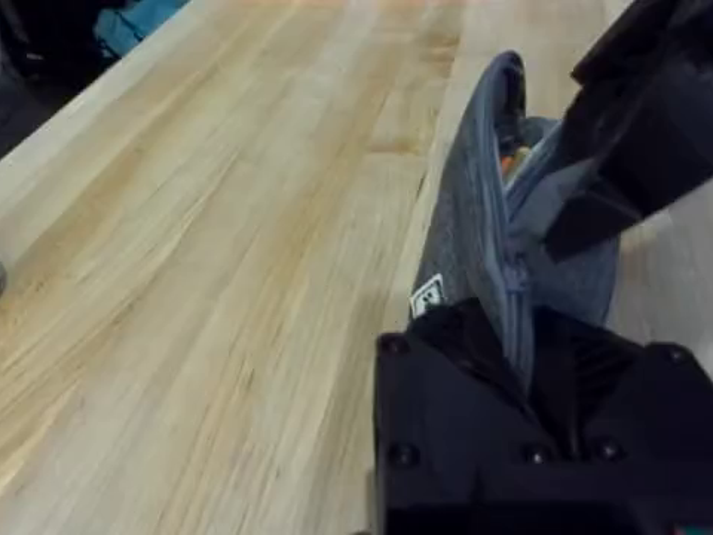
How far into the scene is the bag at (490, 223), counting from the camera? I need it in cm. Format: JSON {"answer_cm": 19.0}
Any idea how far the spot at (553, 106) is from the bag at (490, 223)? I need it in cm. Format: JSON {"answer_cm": 28.0}
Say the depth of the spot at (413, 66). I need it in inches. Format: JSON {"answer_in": 19.0}
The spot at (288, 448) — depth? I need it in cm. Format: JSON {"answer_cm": 23.6}
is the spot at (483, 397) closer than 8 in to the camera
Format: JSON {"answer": true}
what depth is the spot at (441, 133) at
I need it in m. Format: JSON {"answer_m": 0.405}
